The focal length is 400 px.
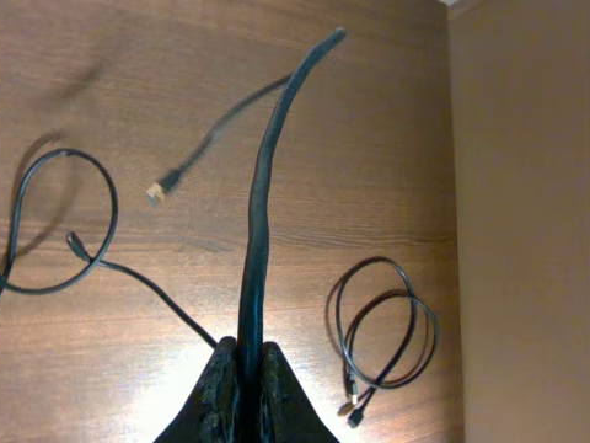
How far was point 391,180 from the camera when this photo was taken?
62.7 centimetres

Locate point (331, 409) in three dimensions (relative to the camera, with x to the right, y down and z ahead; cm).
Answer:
(4.7, 25.3, 54.6)

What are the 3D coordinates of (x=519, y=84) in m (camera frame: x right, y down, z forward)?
(0.330, -0.204, 0.624)

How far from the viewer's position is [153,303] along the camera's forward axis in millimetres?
430

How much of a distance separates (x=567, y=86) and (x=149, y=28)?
55.0 centimetres

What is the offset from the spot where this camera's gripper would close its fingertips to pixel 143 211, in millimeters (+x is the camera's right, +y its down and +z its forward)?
(-159, -46, 335)

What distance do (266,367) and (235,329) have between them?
1.376 ft

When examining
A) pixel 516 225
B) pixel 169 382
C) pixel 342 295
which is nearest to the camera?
pixel 169 382

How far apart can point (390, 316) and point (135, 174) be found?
413 millimetres

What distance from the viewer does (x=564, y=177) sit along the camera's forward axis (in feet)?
1.880

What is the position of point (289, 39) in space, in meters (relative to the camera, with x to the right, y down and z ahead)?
(-0.009, -0.248, 0.545)

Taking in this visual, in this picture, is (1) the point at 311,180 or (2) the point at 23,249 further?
(1) the point at 311,180

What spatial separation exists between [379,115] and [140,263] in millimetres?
413

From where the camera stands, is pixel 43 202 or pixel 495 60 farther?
pixel 495 60

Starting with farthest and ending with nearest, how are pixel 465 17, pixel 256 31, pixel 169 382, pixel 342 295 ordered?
pixel 465 17, pixel 342 295, pixel 256 31, pixel 169 382

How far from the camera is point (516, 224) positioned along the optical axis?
0.625 m

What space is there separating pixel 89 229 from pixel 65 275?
52 millimetres

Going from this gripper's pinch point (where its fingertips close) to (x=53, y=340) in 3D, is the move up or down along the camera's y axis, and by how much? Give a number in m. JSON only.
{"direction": "down", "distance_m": 0.085}

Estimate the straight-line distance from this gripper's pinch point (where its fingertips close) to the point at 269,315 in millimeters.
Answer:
420

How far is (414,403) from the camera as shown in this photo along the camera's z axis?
0.626 metres

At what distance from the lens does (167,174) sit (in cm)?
44.6

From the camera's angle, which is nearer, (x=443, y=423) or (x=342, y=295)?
(x=342, y=295)

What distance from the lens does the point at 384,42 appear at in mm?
637

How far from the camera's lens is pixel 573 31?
0.567 meters

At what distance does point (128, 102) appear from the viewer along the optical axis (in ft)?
1.403

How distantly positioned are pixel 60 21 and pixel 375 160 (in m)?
0.443

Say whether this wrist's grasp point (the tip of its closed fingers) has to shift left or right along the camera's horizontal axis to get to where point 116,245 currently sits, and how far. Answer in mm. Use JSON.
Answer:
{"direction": "left", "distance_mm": 183}
